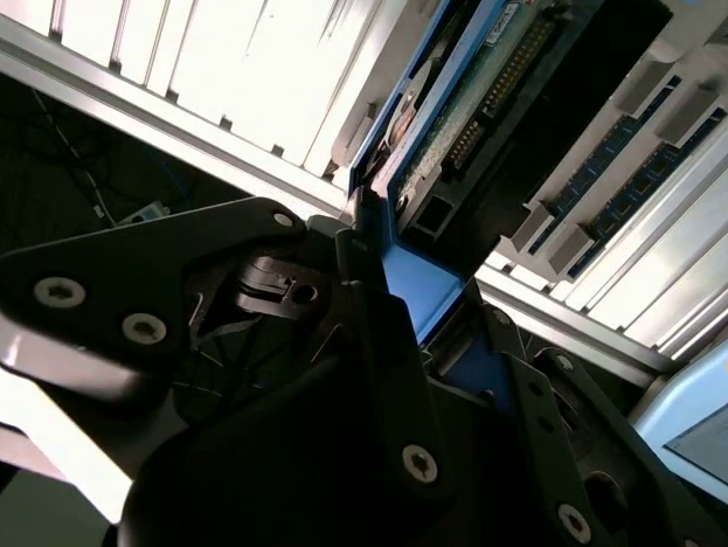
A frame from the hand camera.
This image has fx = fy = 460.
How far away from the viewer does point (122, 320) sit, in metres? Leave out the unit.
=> 0.068
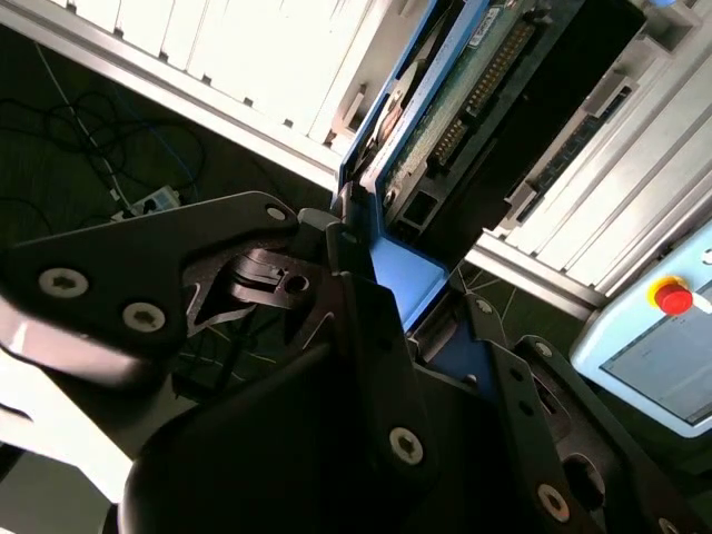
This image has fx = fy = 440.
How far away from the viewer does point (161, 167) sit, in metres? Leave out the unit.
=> 1.301
